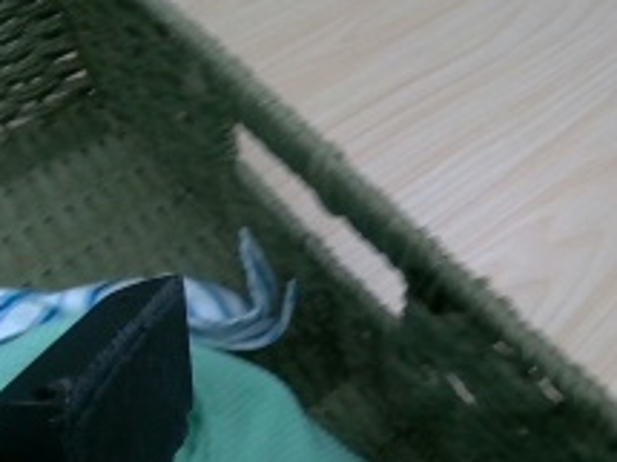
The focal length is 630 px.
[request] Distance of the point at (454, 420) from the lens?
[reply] about 17.6 centimeters
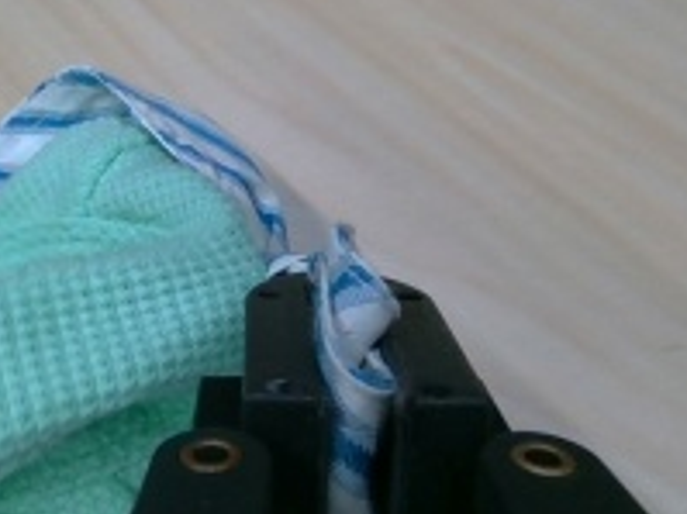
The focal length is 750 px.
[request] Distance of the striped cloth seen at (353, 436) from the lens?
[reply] about 8.5 centimeters
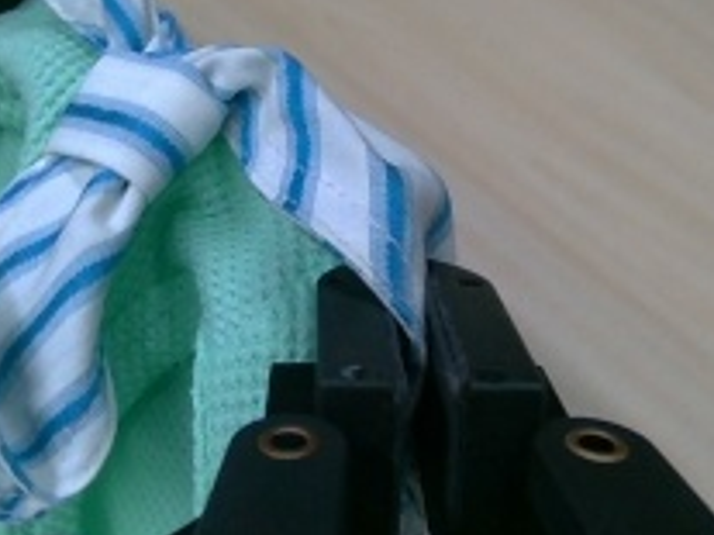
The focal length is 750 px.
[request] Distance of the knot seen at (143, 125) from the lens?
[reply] about 8.7 centimeters
